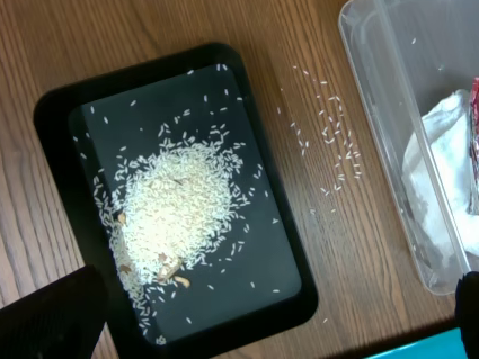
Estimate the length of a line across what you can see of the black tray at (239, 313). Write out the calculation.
Real size ≈ 19.3 cm
Opposite edges: (77, 241), (278, 176)
Apparent size = √((278 - 77)² + (241 - 176)²) = 211 px
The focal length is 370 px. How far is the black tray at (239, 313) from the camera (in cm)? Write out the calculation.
Distance from the camera = focal length × real size / apparent size = 370 × 19.3 / 211 = 33.8 cm
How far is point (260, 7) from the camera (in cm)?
36.7
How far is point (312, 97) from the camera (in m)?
0.374
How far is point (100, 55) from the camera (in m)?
0.352
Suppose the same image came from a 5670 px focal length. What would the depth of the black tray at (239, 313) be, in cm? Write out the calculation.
Distance from the camera = focal length × real size / apparent size = 5670 × 19.3 / 211 = 518.6 cm
